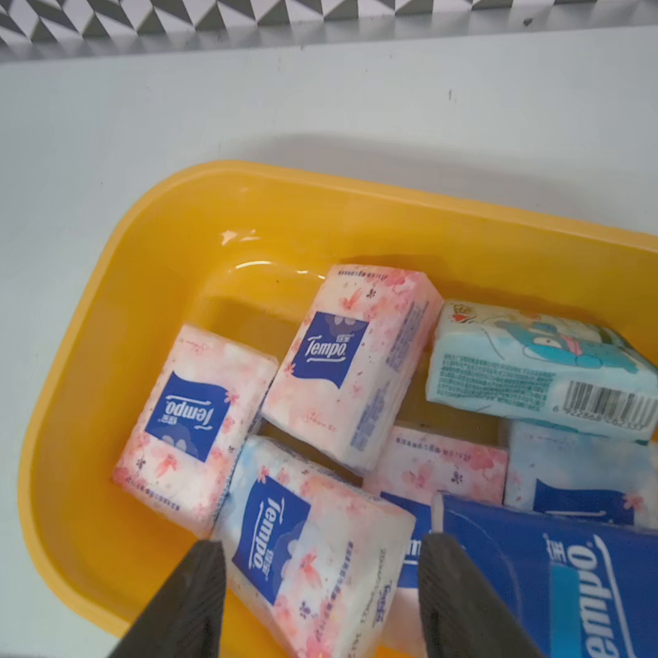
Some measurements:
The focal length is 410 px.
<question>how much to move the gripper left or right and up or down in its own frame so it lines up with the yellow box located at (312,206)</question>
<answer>right 0.007 meters, then up 0.047 meters</answer>
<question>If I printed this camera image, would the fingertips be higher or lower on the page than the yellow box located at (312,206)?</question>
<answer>lower</answer>
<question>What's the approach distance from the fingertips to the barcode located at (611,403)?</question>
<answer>0.049 meters</answer>
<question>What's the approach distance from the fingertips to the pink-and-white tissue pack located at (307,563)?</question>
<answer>0.026 meters</answer>
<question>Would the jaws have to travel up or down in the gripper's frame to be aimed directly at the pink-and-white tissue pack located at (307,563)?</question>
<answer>down</answer>
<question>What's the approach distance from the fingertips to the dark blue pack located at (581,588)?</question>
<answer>0.008 meters</answer>
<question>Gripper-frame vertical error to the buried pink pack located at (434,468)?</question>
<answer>down 0.030 meters</answer>
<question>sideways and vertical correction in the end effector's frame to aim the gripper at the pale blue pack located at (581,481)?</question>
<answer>right 0.097 meters, then down 0.023 meters</answer>
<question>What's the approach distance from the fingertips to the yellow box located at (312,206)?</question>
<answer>0.113 meters</answer>
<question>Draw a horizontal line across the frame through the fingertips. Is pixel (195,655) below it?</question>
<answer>yes</answer>
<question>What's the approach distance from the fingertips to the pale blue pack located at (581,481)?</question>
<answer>0.041 meters</answer>
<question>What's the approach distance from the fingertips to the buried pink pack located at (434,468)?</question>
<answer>0.053 meters</answer>
